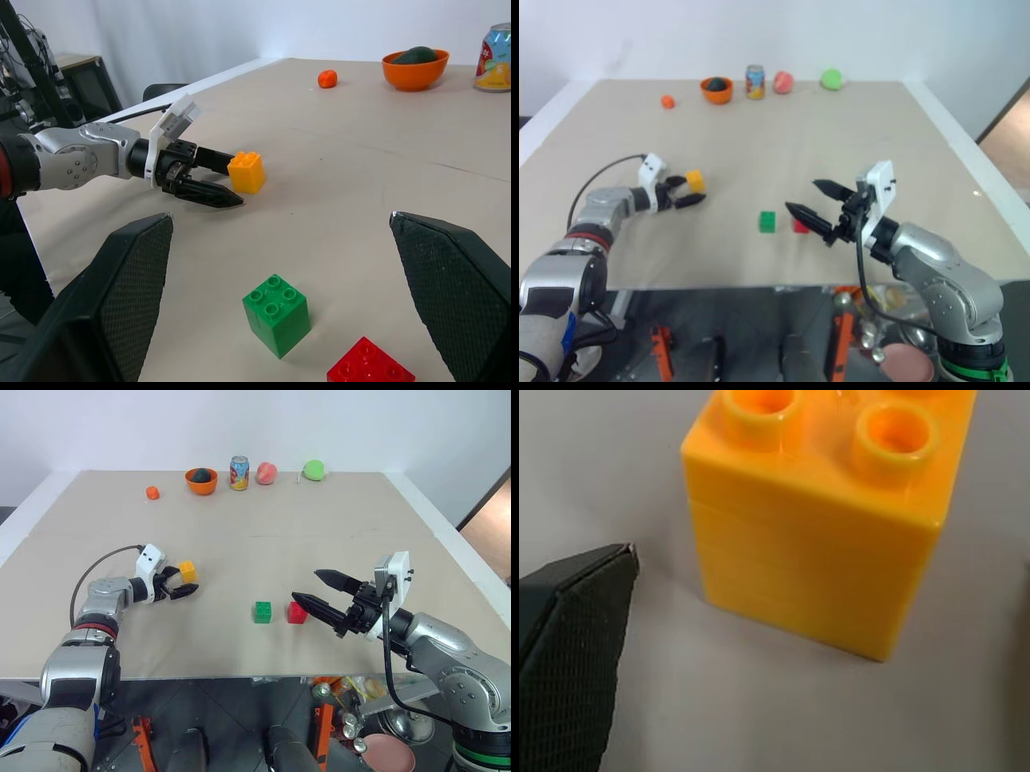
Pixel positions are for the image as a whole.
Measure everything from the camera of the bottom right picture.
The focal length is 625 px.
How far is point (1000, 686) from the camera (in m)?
0.10
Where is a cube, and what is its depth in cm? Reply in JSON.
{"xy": [829, 491], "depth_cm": 7.2}
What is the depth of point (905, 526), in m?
0.07
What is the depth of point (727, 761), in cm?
8.7
